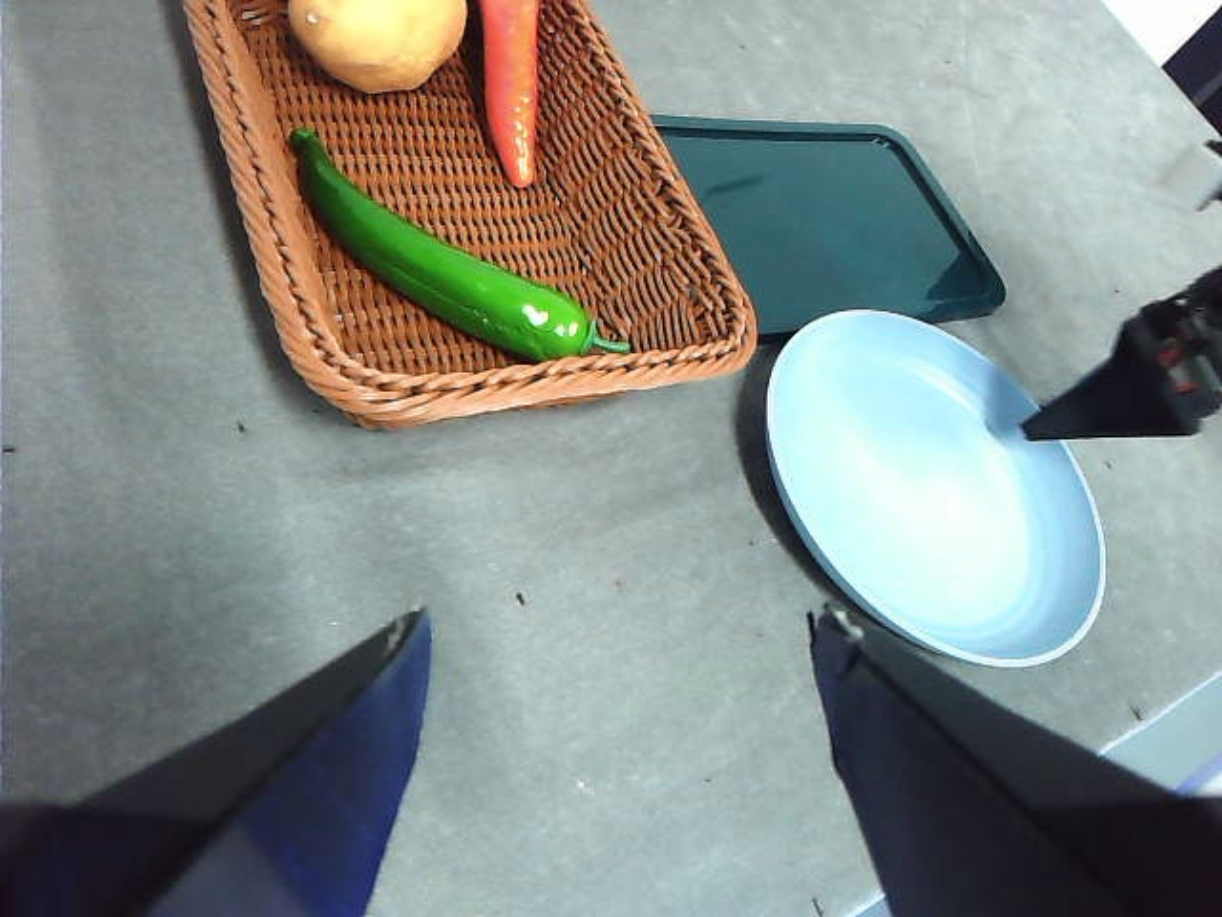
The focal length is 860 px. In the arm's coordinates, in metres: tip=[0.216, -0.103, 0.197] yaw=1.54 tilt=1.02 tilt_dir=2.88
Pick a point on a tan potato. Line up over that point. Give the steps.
Tan potato: at (379, 46)
Spot straight below the gripper: (416, 868)
Offset right in the picture ≈ -0.073 m
Offset up in the picture ≈ 0.321 m
Picture right, in the arm's axes = (cos(yaw), sin(yaw)) = (cos(1.54), sin(1.54)) = (0.031, 1.000)
Picture up, in the arm's axes = (-sin(yaw), cos(yaw)) = (-1.000, 0.031)
Move = offset right × picture right + offset up × picture up = -0.073 × (0.031, 1.000) + 0.321 × (-1.000, 0.031) = (-0.323, -0.063) m
New position = tip + move = (0.216, -0.103) + (-0.323, -0.063) = (-0.107, -0.166) m
Length of the move = √((-0.323)² + (-0.063)²) = 0.329 m
Lined up before moving (within 0.02 m)? 0.329 ≥ 0.02, so no
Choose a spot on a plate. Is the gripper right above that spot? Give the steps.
Plate: at (957, 526)
Spot straight below the gripper: (416, 868)
Offset right in the picture ≈ 0.254 m
Offset up in the picture ≈ 0.179 m
Picture right, in the arm's axes = (cos(yaw), sin(yaw)) = (cos(1.54), sin(1.54)) = (0.031, 1.000)
Picture up, in the arm's axes = (-sin(yaw), cos(yaw)) = (-1.000, 0.031)
Move = offset right × picture right + offset up × picture up = 0.254 × (0.031, 1.000) + 0.179 × (-1.000, 0.031) = (-0.171, 0.260) m
New position = tip + move = (0.216, -0.103) + (-0.171, 0.260) = (0.045, 0.157) m
Length of the move = √((-0.171)² + 0.260²) = 0.311 m
Lined up (within 0.02 m)? 0.311 ≥ 0.02, so no
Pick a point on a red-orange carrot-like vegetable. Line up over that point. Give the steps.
Red-orange carrot-like vegetable: at (506, 65)
Spot straight below the gripper: (416, 868)
Offset right in the picture ≈ -0.016 m, ignoring height (the point only appears right of the landing spot because of the viewpoint)
Offset up in the picture ≈ 0.350 m
Picture right, in the arm's axes = (cos(yaw), sin(yaw)) = (cos(1.54), sin(1.54)) = (0.031, 1.000)
Picture up, in the arm's axes = (-sin(yaw), cos(yaw)) = (-1.000, 0.031)
Move = offset right × picture right + offset up × picture up = -0.016 × (0.031, 1.000) + 0.350 × (-1.000, 0.031) = (-0.350, -0.005) m
New position = tip + move = (0.216, -0.103) + (-0.350, -0.005) = (-0.134, -0.108) m
Length of the move = √((-0.350)² + (-0.005)²) = 0.350 m
Lined up before moving (within 0.02 m)? 0.350 ≥ 0.02, so no
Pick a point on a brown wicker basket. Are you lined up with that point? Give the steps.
Brown wicker basket: at (608, 228)
Spot straight below the gripper: (416, 868)
Offset right in the picture ≈ 0.045 m
Offset up in the picture ≈ 0.280 m
Picture right, in the arm's axes = (cos(yaw), sin(yaw)) = (cos(1.54), sin(1.54)) = (0.031, 1.000)
Picture up, in the arm's axes = (-sin(yaw), cos(yaw)) = (-1.000, 0.031)
Move = offset right × picture right + offset up × picture up = 0.045 × (0.031, 1.000) + 0.280 × (-1.000, 0.031) = (-0.279, 0.054) m
New position = tip + move = (0.216, -0.103) + (-0.279, 0.054) = (-0.063, -0.049) m
Length of the move = √((-0.279)² + 0.054²) = 0.284 m
Lined up (within 0.02 m)? 0.284 ≥ 0.02, so no
